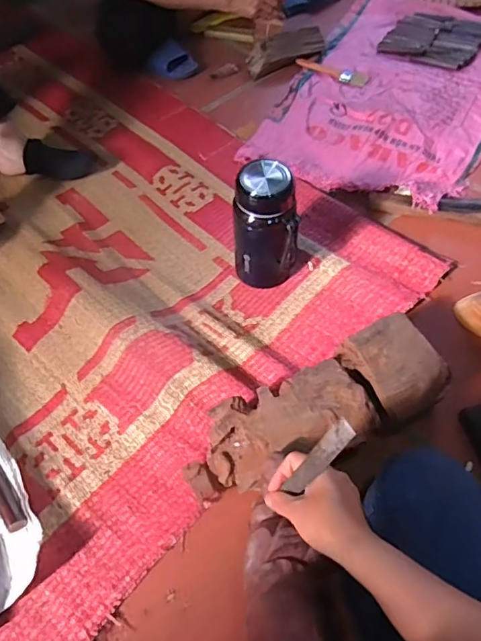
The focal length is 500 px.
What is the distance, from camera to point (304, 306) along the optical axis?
85.0cm

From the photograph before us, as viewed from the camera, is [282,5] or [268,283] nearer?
[268,283]

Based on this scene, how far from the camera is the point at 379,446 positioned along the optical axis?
702mm

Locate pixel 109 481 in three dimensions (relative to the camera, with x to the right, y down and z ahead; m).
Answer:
(-0.183, 0.225, 0.696)

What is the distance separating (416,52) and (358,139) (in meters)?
0.373

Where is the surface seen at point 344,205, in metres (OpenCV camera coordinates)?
(0.199, -0.218, 0.948)

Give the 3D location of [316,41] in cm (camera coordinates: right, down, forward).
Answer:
(18.4, -67.2, 119.9)

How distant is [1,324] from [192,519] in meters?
0.460

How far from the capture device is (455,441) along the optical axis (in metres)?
0.728

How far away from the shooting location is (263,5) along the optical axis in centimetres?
117.6

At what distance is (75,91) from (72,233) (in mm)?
454

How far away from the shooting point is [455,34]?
1.207 metres

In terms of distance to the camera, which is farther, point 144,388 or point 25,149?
point 25,149

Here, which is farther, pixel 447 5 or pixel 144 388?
pixel 447 5

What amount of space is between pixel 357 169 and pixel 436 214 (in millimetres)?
181

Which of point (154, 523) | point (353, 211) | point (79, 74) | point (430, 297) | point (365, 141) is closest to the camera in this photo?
point (154, 523)

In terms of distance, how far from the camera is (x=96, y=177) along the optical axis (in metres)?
1.027

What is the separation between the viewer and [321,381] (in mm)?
672

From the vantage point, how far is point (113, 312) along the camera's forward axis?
0.786 m

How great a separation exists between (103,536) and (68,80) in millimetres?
1036

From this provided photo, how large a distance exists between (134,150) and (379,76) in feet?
1.979

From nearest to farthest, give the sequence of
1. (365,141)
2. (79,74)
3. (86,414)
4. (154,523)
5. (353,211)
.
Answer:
1. (154,523)
2. (86,414)
3. (353,211)
4. (365,141)
5. (79,74)

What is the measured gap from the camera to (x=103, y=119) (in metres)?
1.122
